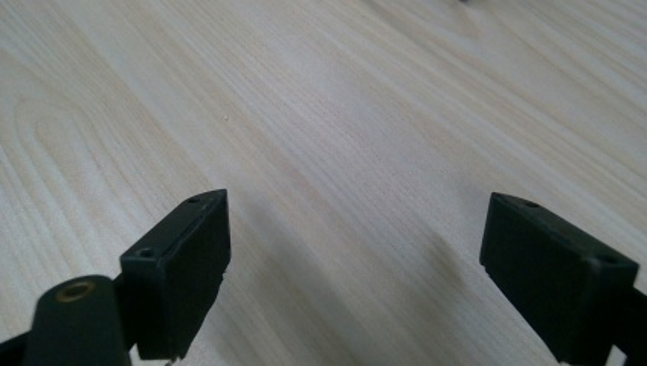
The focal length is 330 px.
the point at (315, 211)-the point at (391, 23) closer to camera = point at (315, 211)
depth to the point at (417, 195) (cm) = 13
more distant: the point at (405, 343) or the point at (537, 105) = point at (537, 105)
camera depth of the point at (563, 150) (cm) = 13
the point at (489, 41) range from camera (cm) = 15
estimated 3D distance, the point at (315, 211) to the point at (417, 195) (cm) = 4
